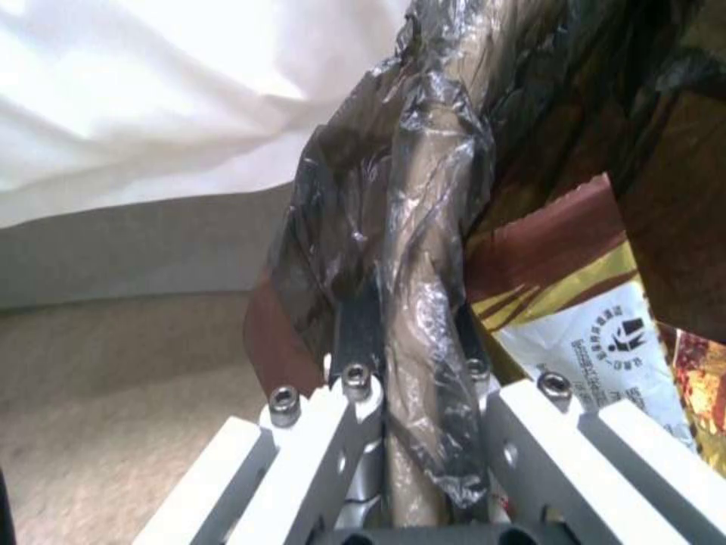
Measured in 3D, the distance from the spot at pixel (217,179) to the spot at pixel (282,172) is 4.3 centimetres.
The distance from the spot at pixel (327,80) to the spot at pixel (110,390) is 43.5 centimetres.
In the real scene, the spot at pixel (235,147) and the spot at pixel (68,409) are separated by 40.2 centimetres, point to point.
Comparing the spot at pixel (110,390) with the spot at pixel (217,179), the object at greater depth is the spot at pixel (110,390).
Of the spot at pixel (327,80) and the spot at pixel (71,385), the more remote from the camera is the spot at pixel (71,385).
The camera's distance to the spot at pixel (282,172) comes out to 26.0 centimetres.
